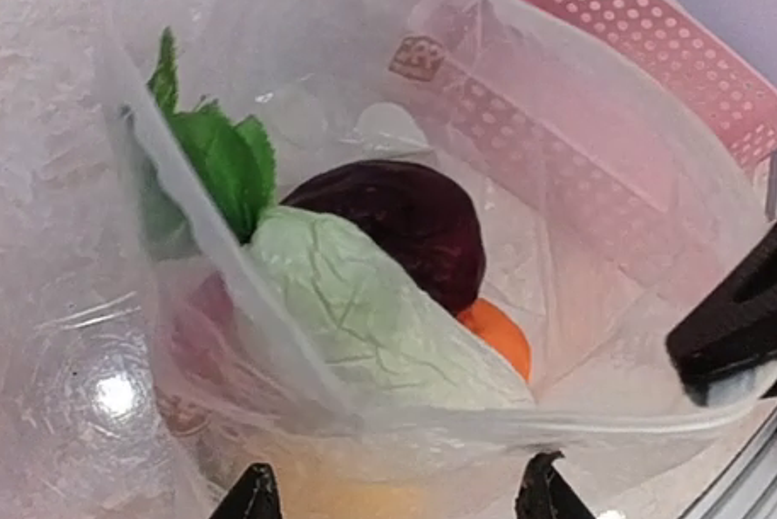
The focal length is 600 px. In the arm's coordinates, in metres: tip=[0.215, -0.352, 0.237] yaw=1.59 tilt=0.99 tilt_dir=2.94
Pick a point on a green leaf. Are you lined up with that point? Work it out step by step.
Green leaf: pixel (223, 159)
Where the gripper would land if lowered vertically: (265, 489)
Error right in the picture ≈ -0.035 m
Error up in the picture ≈ 0.076 m
Picture right, in the arm's axes = (cos(yaw), sin(yaw)) = (cos(1.59), sin(1.59)) = (-0.019, 1.000)
Picture up, in the arm's axes = (-sin(yaw), cos(yaw)) = (-1.000, -0.019)
Move = error right × picture right + error up × picture up = -0.035 × (-0.019, 1.000) + 0.076 × (-1.000, -0.019) = (-0.075, -0.036) m
New position = tip + move = (0.215, -0.352) + (-0.075, -0.036) = (0.140, -0.388) m
Distance to move = √((-0.075)² + (-0.036)²) = 0.083 m
Lined up (within 0.02 m)? 0.083 ≥ 0.02, so no
